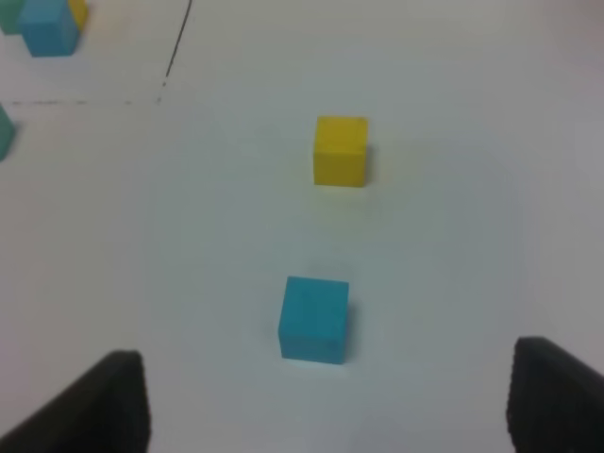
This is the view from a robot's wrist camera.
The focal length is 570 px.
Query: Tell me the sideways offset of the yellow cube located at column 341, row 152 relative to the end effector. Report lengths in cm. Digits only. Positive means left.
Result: -2.8
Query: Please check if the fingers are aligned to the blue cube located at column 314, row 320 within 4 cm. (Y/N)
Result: N
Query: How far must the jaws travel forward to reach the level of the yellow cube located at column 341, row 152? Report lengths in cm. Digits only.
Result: 31.9
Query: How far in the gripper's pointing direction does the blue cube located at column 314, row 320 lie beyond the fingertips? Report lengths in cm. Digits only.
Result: 19.5
